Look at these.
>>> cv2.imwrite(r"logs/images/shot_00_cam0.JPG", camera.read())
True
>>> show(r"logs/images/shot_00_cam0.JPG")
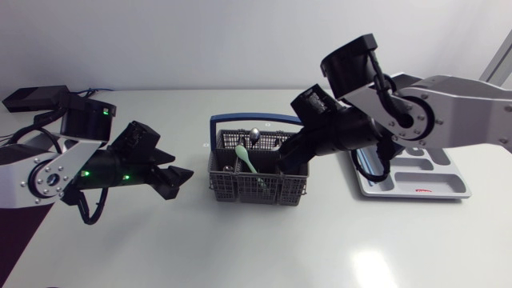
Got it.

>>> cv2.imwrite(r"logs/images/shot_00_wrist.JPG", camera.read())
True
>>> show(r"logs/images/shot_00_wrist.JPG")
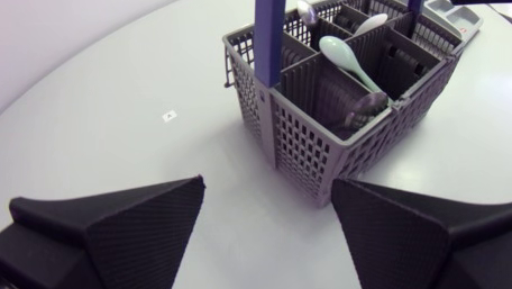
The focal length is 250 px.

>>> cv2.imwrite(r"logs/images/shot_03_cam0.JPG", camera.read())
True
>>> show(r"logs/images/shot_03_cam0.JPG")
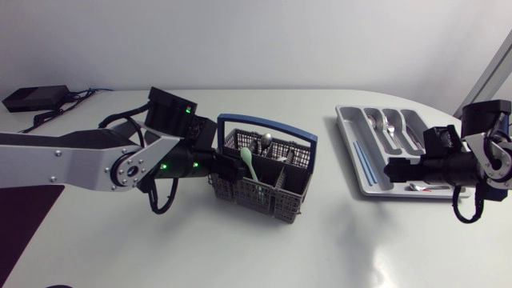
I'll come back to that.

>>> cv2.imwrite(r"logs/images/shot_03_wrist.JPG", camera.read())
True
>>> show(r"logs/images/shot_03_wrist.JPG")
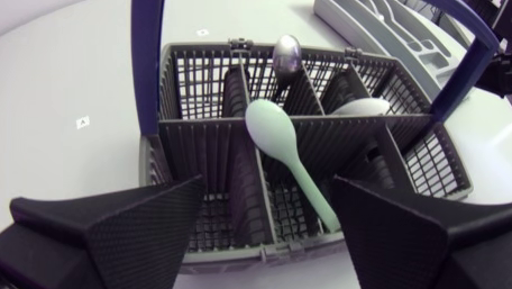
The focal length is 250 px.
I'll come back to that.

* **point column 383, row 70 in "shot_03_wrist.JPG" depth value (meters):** 0.222
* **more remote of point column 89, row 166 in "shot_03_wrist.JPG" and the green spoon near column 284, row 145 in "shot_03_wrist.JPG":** point column 89, row 166 in "shot_03_wrist.JPG"
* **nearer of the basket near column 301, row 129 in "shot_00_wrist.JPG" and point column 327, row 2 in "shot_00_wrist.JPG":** basket near column 301, row 129 in "shot_00_wrist.JPG"
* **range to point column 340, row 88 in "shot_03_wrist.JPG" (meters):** 0.215
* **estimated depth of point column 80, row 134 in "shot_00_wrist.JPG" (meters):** 0.324
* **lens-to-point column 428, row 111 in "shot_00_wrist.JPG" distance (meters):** 0.287
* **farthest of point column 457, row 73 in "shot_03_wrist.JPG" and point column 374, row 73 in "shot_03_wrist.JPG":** point column 374, row 73 in "shot_03_wrist.JPG"
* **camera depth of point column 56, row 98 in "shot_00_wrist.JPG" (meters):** 0.385
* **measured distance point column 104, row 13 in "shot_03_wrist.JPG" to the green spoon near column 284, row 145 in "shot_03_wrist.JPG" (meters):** 0.466
